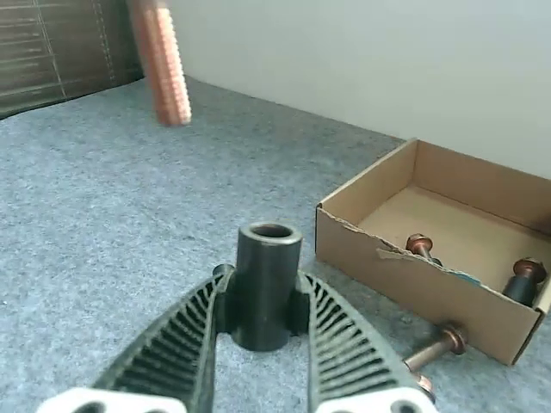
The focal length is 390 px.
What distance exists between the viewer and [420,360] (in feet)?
0.74

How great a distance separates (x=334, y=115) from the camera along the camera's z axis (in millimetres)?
551

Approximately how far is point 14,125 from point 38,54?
0.14 meters

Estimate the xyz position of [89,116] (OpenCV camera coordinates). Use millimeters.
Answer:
(-288, -133, 574)

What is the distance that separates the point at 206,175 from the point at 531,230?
0.32 meters

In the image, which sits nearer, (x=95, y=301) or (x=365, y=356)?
(x=365, y=356)

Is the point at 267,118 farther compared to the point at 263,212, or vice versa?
the point at 267,118

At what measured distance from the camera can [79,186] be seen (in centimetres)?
41.0

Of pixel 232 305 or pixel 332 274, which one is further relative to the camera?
pixel 332 274

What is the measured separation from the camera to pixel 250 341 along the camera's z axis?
0.11 metres

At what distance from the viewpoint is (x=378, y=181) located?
0.34 meters

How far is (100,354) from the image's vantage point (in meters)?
0.24

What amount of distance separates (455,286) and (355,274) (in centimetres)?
7.8

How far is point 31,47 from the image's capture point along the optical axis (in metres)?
0.60

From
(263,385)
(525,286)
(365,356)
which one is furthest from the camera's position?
(525,286)

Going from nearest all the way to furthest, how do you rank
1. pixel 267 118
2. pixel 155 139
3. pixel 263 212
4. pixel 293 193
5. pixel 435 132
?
pixel 263 212 < pixel 293 193 < pixel 435 132 < pixel 155 139 < pixel 267 118

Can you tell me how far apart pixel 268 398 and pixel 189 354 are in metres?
0.15

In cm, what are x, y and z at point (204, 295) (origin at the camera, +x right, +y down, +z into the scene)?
(-2.3, 2.5, 10.9)

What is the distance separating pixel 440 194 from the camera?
38.0cm

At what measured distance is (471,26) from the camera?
39.2cm

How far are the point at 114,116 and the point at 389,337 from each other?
0.50 metres

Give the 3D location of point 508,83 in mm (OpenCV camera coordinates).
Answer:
(225, -124, 393)

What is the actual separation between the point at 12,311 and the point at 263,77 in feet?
1.52
